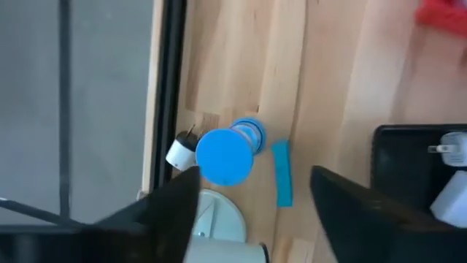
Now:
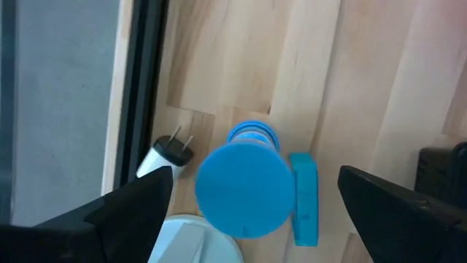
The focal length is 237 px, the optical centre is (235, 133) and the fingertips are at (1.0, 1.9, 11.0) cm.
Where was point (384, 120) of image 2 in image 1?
[345, 110]
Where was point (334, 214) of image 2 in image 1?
[304, 182]
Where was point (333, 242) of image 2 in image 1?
[305, 202]
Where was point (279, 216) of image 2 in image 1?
[243, 170]
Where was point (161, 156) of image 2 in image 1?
[181, 145]
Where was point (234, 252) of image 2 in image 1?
[236, 214]
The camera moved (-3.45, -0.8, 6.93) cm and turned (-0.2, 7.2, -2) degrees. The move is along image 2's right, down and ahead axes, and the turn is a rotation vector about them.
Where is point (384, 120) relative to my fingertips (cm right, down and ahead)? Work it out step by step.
Same point in image 1: (345, 110)
Lens distortion: small
Without the rotation = (345, 110) rotated by (0.2, -7.2, 2) degrees = (311, 113)
Shift in x = 311 - 384 = -73 px
Pixels from centre = 311 - 235 = 76 px
Depth = (focal length × move right - pixels from centre × move ahead) / shift = (237 × (-3.45) - 76 × 6.93) / (-73) = (-817.65 - 526.68) / (-73) = -1344.33 / (-73) = 18.4 cm
Right of the camera ≈ 11.7 cm
Down from the camera ≈ -1.1 cm
Offset = (right, down, depth) - fingertips = (11.7, -1.1, 18.4) - (1.0, 1.9, 11.0) = (10.7, -3.0, 7.4) cm
Would closing now pinch that exact spot? no
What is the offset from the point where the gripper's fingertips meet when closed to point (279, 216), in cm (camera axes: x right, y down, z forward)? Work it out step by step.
Same point in image 1: (243, 170)
Lens distortion: small
Without the rotation = (243, 170) rotated by (0.2, -7.2, 2) degrees = (212, 169)
Shift in x = 212 - 279 = -67 px
Pixels from centre = 212 - 235 = -23 px
Depth = (focal length × move right - pixels from centre × move ahead) / shift = (237 × (-3.45) - (-23) × 6.93) / (-67) = (-817.65 - (-159.39)) / (-67) = -658.26 / (-67) = 9.8 cm
Right of the camera = (x - centre x) × depth / focal length = (279 - 235) × 9.8 / 237 = 1.8 cm
Down from the camera = (y - centre y) × depth / focal length = (216 - 133) × 9.8 / 237 = 3.4 cm
Offset = (right, down, depth) - fingertips = (1.8, 3.4, 9.8) - (1.0, 1.9, 11.0) = (0.8, 1.5, -1.2) cm
Would closing now pinch that exact spot? maybe
